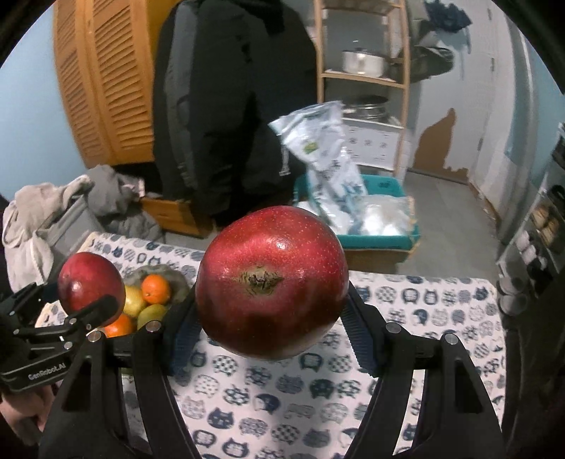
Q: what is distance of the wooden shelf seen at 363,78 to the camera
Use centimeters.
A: 52.9cm, roughly.
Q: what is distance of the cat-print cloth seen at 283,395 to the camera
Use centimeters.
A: 26.3cm, roughly.
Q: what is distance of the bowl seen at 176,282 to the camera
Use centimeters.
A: 42.8cm, roughly.
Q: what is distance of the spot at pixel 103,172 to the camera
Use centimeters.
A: 72.7cm, roughly.
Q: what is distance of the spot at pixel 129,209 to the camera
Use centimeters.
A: 88.6cm, roughly.
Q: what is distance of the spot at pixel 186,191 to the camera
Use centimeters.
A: 70.2cm, roughly.
